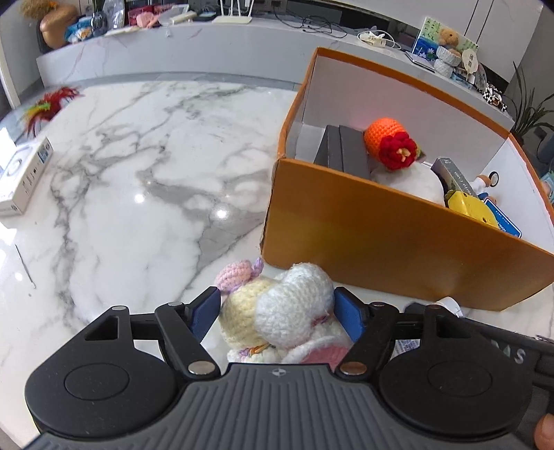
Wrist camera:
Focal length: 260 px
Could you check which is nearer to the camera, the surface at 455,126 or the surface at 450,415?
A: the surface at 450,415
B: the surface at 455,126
A: the surface at 450,415
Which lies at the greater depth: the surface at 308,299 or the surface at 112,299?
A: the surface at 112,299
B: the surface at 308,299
A: the surface at 112,299
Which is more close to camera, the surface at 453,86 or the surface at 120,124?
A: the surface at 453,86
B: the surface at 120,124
B: the surface at 120,124
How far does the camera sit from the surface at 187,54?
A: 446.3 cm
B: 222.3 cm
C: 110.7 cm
C: 110.7 cm
